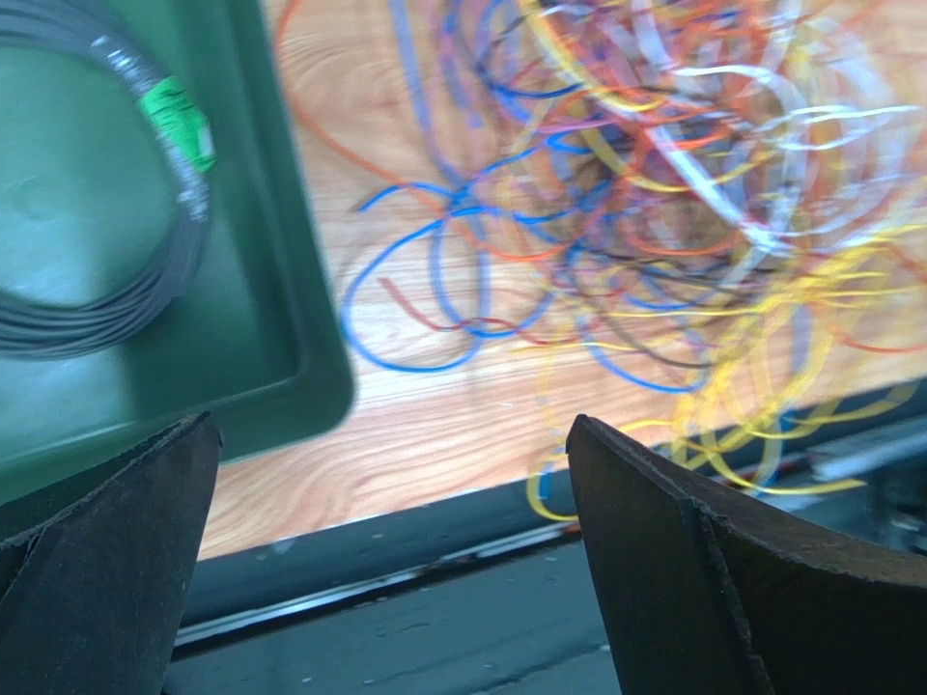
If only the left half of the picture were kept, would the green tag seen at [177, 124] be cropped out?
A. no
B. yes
A
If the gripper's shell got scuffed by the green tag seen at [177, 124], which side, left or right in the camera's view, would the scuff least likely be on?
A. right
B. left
A
